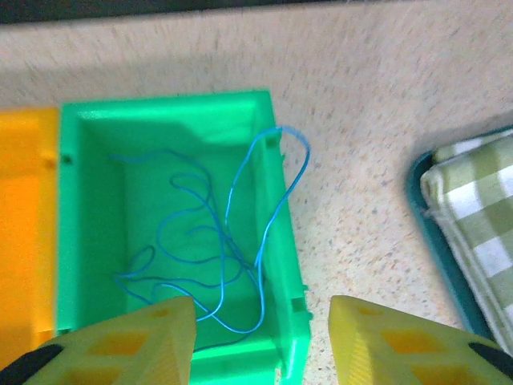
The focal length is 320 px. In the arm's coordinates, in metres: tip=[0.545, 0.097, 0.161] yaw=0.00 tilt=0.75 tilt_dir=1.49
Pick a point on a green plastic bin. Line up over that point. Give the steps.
Green plastic bin: at (115, 202)
Spot straight below the gripper: (246, 298)
Error right in the picture ≈ -0.091 m
Error up in the picture ≈ 0.064 m
Picture right, in the arm's axes = (cos(yaw), sin(yaw)) = (cos(0.00), sin(0.00)) = (1.000, 0.000)
Picture up, in the arm's axes = (-sin(yaw), cos(yaw)) = (0.000, 1.000)
Move = error right · picture right + error up · picture up = -0.091 · (1.000, 0.000) + 0.064 · (0.000, 1.000) = (-0.091, 0.064) m
Goal = tip + move = (0.545, 0.097) + (-0.091, 0.064) = (0.454, 0.161) m
Distance to move = √((-0.091)² + 0.064²) = 0.111 m
Lined up before moving (within 0.02 m)? 0.111 ≥ 0.02, so no
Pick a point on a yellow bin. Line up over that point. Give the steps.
Yellow bin: at (27, 130)
Spot straight below the gripper: (246, 298)
Error right in the picture ≈ -0.128 m
Error up in the picture ≈ 0.094 m
Picture right, in the arm's axes = (cos(yaw), sin(yaw)) = (cos(0.00), sin(0.00)) = (1.000, 0.000)
Picture up, in the arm's axes = (-sin(yaw), cos(yaw)) = (0.000, 1.000)
Move = error right · picture right + error up · picture up = -0.128 · (1.000, 0.000) + 0.094 · (0.000, 1.000) = (-0.128, 0.094) m
Goal = tip + move = (0.545, 0.097) + (-0.128, 0.094) = (0.417, 0.191) m
Distance to move = √((-0.128)² + 0.094²) = 0.159 m
Lined up before moving (within 0.02 m)? 0.159 ≥ 0.02, so no
